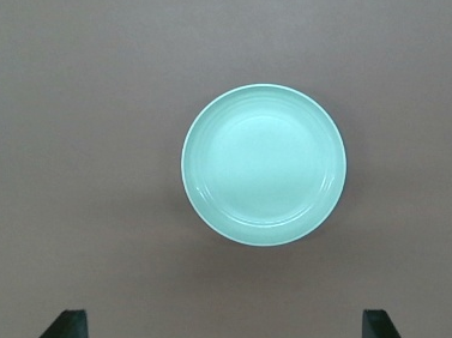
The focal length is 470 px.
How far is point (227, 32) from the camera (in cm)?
56.1
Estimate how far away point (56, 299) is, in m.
0.61
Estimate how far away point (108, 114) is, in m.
0.57
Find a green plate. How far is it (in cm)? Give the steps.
Location: (264, 150)
Edge pixels: (182, 164), (345, 164)
Size in the image = 345 - 182 = 163 px
Physical size ≈ 19.5 cm
Depth = focal length · physical size / size in the image = 470 · 19.5 / 163 = 56.2 cm
